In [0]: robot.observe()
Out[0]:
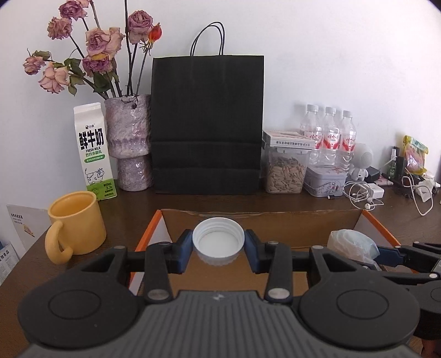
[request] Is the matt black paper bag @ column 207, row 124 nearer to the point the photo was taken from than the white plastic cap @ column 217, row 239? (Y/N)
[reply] N
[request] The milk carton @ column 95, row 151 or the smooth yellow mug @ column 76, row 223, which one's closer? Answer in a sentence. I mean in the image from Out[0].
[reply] Of the smooth yellow mug @ column 76, row 223 and the milk carton @ column 95, row 151, nearest the camera position is the smooth yellow mug.
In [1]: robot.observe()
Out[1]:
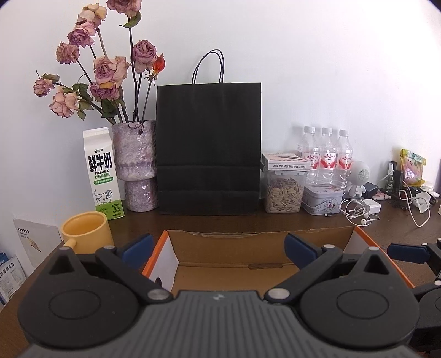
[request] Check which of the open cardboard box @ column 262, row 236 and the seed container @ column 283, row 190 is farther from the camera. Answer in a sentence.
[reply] Comparing the open cardboard box @ column 262, row 236 with the seed container @ column 283, row 190, the object at greater depth is the seed container.
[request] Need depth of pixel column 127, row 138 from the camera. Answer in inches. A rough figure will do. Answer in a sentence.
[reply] Pixel column 127, row 138 appears at a camera distance of 18 inches.
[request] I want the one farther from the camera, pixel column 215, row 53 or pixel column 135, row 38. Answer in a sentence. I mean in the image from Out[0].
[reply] Of pixel column 215, row 53 and pixel column 135, row 38, the more remote from the camera is pixel column 215, row 53.
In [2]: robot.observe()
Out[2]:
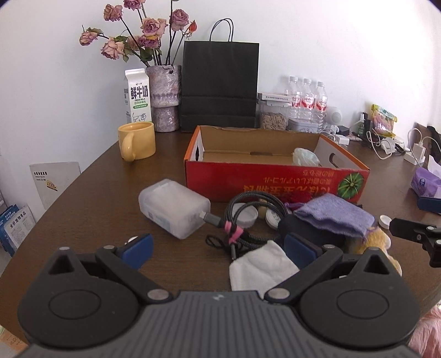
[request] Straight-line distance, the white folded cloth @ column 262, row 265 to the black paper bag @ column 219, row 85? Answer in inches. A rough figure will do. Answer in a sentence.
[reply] The direct distance between the white folded cloth @ column 262, row 265 and the black paper bag @ column 219, row 85 works out to 23 inches.
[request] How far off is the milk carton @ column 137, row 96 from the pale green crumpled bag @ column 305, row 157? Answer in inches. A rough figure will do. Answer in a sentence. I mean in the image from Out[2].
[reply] The distance separating the pale green crumpled bag @ column 305, row 157 and the milk carton @ column 137, row 96 is roughly 20 inches.
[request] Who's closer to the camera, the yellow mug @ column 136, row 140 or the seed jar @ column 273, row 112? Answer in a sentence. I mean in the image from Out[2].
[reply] Measured from the camera, the closer of the yellow mug @ column 136, row 140 and the seed jar @ column 273, row 112 is the yellow mug.
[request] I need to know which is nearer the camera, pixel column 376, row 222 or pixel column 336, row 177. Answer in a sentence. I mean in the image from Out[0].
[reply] Of pixel column 376, row 222 and pixel column 336, row 177, the shallower in depth is pixel column 376, row 222.
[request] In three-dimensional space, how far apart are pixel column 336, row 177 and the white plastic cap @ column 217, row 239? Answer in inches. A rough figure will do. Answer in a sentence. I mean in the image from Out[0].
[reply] The distance of pixel column 336, row 177 from the white plastic cap @ column 217, row 239 is about 18 inches.
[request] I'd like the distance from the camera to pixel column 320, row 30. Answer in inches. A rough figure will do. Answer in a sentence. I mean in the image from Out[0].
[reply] The picture puts pixel column 320, row 30 at a depth of 17 inches.
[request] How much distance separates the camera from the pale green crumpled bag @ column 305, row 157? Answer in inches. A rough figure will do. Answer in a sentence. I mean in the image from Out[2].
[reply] The pale green crumpled bag @ column 305, row 157 has a depth from the camera of 15 inches.
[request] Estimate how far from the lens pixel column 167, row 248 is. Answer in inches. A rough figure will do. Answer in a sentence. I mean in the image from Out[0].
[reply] Relative to the camera, pixel column 167, row 248 sits at a depth of 4 inches.
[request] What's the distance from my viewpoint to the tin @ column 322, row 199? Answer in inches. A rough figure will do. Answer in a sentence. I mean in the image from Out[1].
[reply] The picture puts the tin @ column 322, row 199 at a depth of 19 inches.
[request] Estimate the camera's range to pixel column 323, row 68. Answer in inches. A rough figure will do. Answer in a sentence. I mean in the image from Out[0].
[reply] Pixel column 323, row 68 sits 19 inches from the camera.
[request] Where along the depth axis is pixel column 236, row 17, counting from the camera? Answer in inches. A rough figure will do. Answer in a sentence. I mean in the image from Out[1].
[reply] The camera is separated from pixel column 236, row 17 by 18 inches.
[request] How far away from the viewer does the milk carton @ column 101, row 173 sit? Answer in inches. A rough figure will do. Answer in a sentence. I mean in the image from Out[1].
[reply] The milk carton @ column 101, row 173 sits 17 inches from the camera.
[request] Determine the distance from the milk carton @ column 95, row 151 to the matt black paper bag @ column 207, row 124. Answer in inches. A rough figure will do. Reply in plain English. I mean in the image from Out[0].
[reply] Straight-line distance, the milk carton @ column 95, row 151 to the matt black paper bag @ column 207, row 124: 10 inches.
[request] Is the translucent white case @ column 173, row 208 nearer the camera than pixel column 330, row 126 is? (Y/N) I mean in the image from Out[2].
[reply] Y
